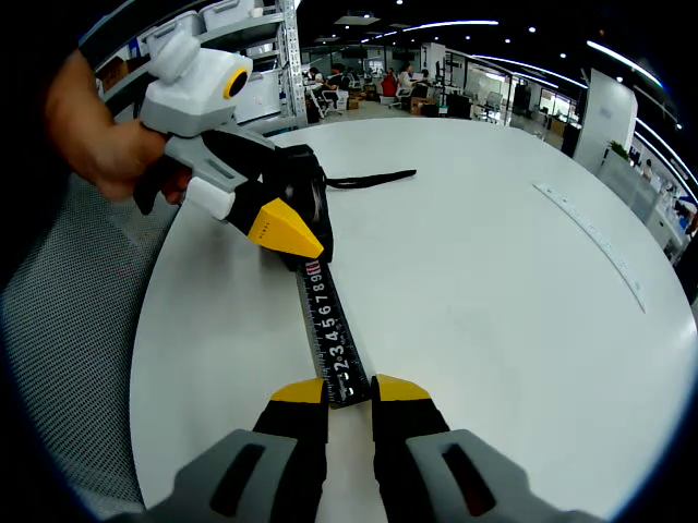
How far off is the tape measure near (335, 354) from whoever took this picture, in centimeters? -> 12
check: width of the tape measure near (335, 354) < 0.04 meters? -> Yes
